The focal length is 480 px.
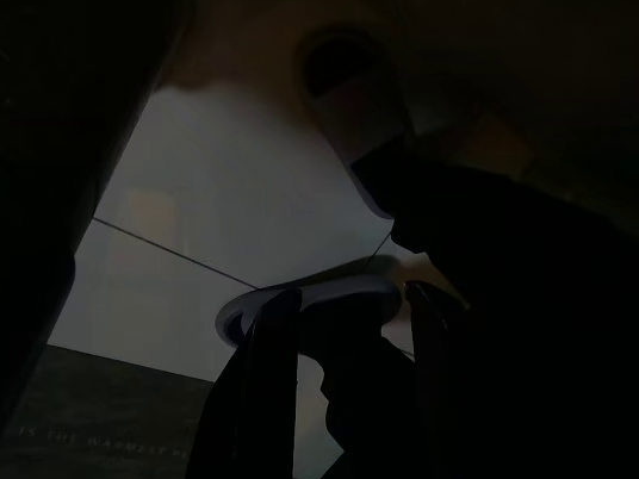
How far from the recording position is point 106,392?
0.77m

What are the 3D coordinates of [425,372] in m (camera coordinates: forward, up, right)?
(0.099, -0.027, 0.021)

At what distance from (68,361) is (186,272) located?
0.24 meters

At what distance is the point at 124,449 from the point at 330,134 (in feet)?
2.11

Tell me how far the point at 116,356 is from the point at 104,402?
0.310 ft

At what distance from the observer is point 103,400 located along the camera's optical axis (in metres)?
0.78

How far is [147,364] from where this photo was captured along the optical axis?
2.484 ft

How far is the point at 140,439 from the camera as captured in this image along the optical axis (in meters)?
0.82

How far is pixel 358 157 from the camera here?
58.7 centimetres

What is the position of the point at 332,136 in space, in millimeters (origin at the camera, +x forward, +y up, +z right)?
(587, 126, 16)

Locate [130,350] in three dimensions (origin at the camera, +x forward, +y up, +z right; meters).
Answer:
(0.743, -0.170, -0.290)

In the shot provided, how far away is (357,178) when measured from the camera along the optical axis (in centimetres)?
59.9

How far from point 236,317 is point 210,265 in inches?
3.74

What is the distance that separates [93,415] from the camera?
2.569 feet

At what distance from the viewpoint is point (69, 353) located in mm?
721

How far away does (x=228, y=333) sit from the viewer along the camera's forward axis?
29.10 inches
